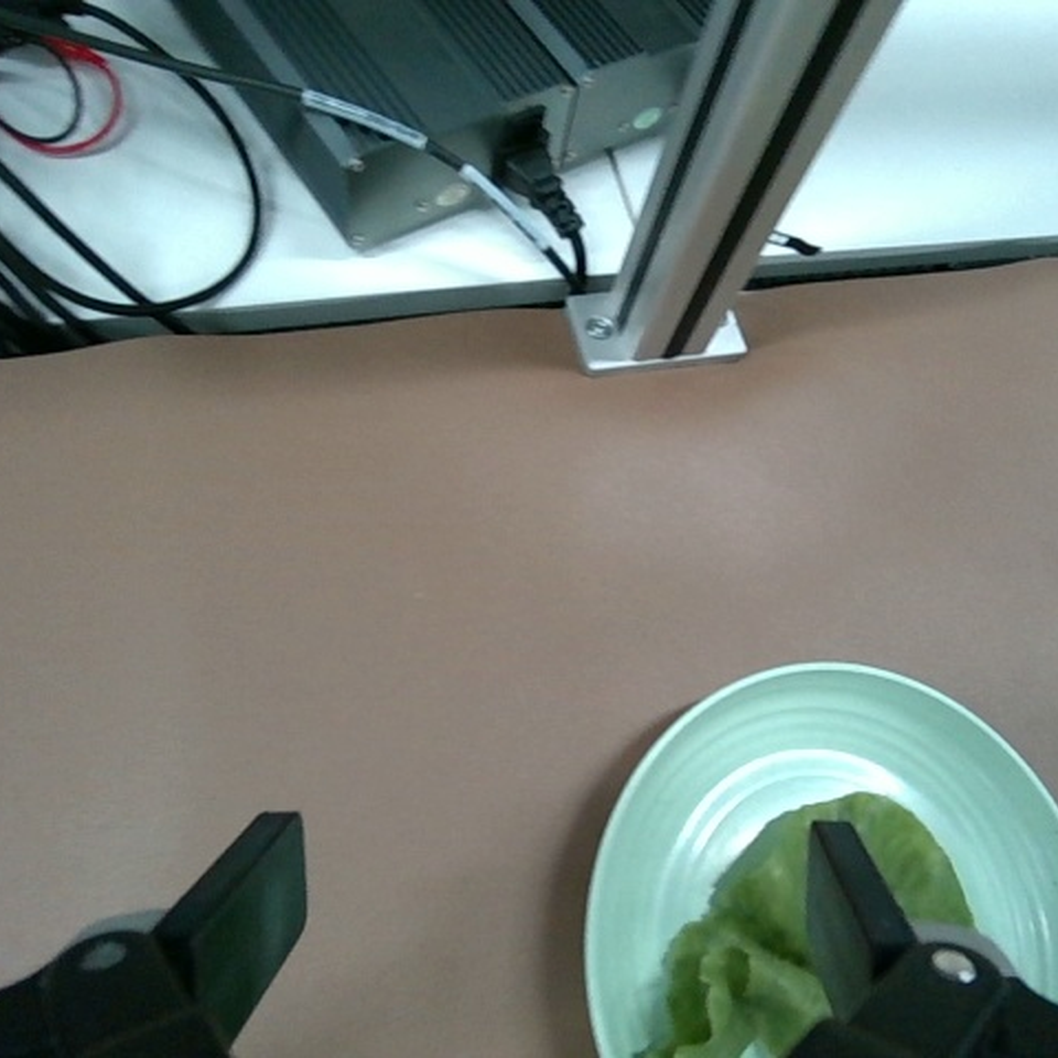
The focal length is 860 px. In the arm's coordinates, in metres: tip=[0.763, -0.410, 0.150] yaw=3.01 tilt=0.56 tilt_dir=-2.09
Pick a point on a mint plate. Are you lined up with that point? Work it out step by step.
Mint plate: pixel (646, 840)
Going straight down, the gripper lands at: (486, 892)
Gap right in the picture ≈ 0.054 m
Gap up in the picture ≈ 0.016 m
Picture right, in the arm's axes = (cos(yaw), sin(yaw)) = (cos(3.01), sin(3.01)) = (-0.991, 0.131)
Picture up, in the arm's axes = (-sin(yaw), cos(yaw)) = (-0.131, -0.991)
Move = gap right × picture right + gap up × picture up = 0.054 × (-0.991, 0.131) + 0.016 × (-0.131, -0.991) = (-0.056, -0.009) m
New position = tip + move = (0.763, -0.410) + (-0.056, -0.009) = (0.707, -0.419) m
Length of the move = √((-0.056)² + (-0.009)²) = 0.057 m
Lined up (within 0.02 m)? 0.057 ≥ 0.02, so no
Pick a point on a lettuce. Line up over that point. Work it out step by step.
Lettuce: pixel (770, 926)
Going straight down, the gripper lands at: (486, 892)
Gap right in the picture ≈ 0.098 m
Gap up in the picture ≈ -0.013 m
Picture right, in the arm's axes = (cos(yaw), sin(yaw)) = (cos(3.01), sin(3.01)) = (-0.991, 0.131)
Picture up, in the arm's axes = (-sin(yaw), cos(yaw)) = (-0.131, -0.991)
Move = gap right × picture right + gap up × picture up = 0.098 × (-0.991, 0.131) + (-0.013) × (-0.131, -0.991) = (-0.095, 0.026) m
New position = tip + move = (0.763, -0.410) + (-0.095, 0.026) = (0.668, -0.384) m
Length of the move = √((-0.095)² + 0.026²) = 0.098 m
Lined up to begin with (within 0.02 m)? 0.098 ≥ 0.02, so no
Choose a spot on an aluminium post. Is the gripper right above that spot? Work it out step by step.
Aluminium post: pixel (726, 177)
Going straight down, the gripper lands at: (486, 892)
Gap right in the picture ≈ 0.060 m
Gap up in the picture ≈ 0.222 m
Picture right, in the arm's axes = (cos(yaw), sin(yaw)) = (cos(3.01), sin(3.01)) = (-0.991, 0.131)
Picture up, in the arm's axes = (-sin(yaw), cos(yaw)) = (-0.131, -0.991)
Move = gap right × picture right + gap up × picture up = 0.060 × (-0.991, 0.131) + 0.222 × (-0.131, -0.991) = (-0.089, -0.212) m
New position = tip + move = (0.763, -0.410) + (-0.089, -0.212) = (0.674, -0.622) m
Length of the move = √((-0.089)² + (-0.212)²) = 0.230 m
Lined up (within 0.02 m)? 0.230 ≥ 0.02, so no
